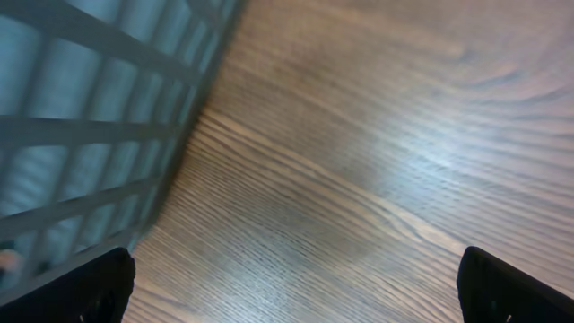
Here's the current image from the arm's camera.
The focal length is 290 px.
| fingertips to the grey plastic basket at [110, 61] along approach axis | 0.046 m |
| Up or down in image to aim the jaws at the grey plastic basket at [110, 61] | up |
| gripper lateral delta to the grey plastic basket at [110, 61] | left 0.068 m |
